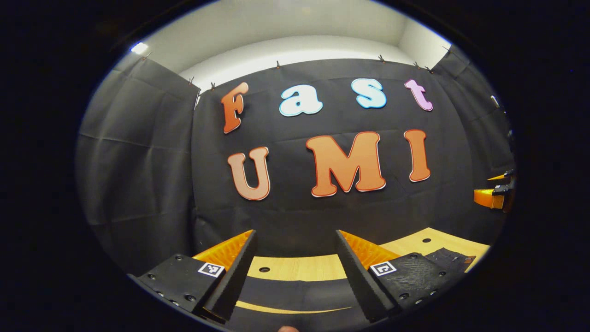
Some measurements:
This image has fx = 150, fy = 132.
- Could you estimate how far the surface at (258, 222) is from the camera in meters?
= 0.758
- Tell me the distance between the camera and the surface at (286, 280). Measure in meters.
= 0.455
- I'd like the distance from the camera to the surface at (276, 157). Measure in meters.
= 0.739
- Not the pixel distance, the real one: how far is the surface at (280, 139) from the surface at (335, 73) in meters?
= 0.554
